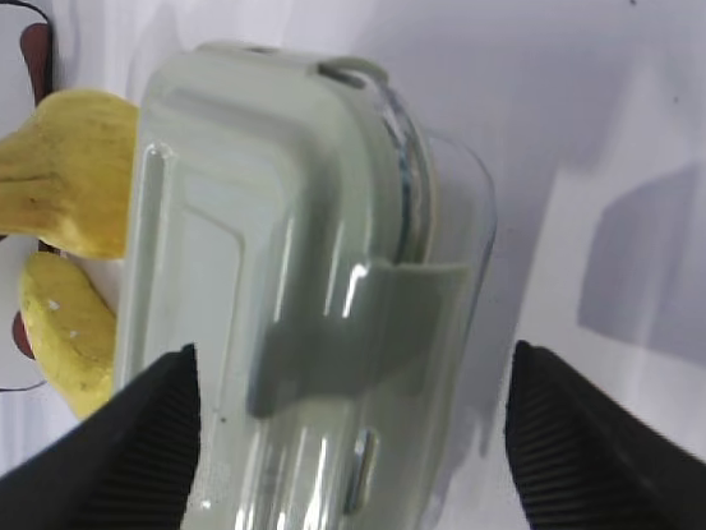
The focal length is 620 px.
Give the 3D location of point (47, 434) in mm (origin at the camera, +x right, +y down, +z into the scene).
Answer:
(-208, 115, 433)

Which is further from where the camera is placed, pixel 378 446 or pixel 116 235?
pixel 116 235

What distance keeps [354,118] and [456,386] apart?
8.5cm

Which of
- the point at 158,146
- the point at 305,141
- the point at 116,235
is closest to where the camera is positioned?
the point at 305,141

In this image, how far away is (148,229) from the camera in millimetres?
167

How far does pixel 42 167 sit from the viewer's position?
232 mm

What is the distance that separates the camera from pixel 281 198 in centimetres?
12.1

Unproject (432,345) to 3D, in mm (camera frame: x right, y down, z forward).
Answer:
(16, 16, 126)

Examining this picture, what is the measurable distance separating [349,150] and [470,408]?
0.09 meters

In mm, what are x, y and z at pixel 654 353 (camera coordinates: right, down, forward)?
(63, 18, 131)

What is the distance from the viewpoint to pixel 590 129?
13.9cm

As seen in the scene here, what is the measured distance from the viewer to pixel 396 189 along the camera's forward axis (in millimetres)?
114

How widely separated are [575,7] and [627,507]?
0.11 meters

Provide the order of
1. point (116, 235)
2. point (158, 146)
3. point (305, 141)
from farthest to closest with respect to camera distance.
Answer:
1. point (116, 235)
2. point (158, 146)
3. point (305, 141)

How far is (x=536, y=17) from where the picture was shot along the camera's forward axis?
0.15 meters

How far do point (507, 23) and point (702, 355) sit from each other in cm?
8.8

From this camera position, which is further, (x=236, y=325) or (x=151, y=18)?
(x=151, y=18)

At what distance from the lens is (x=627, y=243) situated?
0.439 feet

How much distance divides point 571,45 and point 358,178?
0.07m

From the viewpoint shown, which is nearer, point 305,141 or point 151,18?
point 305,141

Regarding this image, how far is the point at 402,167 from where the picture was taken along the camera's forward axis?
0.12 meters

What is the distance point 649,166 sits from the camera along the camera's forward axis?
0.13 metres

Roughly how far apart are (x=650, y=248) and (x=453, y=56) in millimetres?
72
